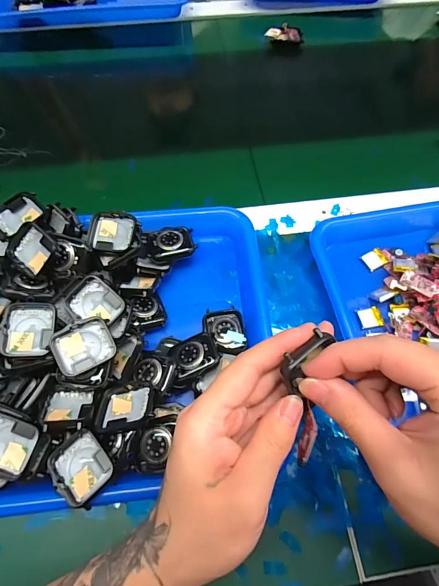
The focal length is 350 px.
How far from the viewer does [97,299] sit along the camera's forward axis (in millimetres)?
292

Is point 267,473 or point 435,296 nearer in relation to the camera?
point 267,473

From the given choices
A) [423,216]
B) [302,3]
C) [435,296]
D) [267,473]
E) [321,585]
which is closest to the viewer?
[267,473]

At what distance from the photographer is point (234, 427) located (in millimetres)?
187

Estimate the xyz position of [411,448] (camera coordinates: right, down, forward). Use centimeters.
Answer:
(8.8, 7.2, 16.0)

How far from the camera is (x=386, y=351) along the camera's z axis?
163mm

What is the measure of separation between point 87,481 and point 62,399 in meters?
0.065

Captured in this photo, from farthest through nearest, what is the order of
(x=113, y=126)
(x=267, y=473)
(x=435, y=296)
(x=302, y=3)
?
(x=113, y=126) → (x=302, y=3) → (x=435, y=296) → (x=267, y=473)

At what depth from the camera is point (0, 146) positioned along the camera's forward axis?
435 millimetres

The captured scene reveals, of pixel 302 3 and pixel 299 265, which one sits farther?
pixel 302 3

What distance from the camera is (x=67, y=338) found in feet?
0.886

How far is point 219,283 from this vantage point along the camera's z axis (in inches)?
13.68

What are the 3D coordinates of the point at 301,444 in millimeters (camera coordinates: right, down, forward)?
(67, 123, 283)

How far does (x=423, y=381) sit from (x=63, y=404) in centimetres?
24.6

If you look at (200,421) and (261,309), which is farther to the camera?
(261,309)

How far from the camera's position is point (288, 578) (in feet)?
0.821

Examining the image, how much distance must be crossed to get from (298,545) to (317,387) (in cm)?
15.8

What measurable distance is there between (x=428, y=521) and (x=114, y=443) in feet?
0.644

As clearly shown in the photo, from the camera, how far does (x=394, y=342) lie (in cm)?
16.3

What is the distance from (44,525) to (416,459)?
0.264m

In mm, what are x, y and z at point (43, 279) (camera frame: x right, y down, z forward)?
(-150, -12, 296)

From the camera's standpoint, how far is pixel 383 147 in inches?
18.08

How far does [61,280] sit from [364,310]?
27.9cm
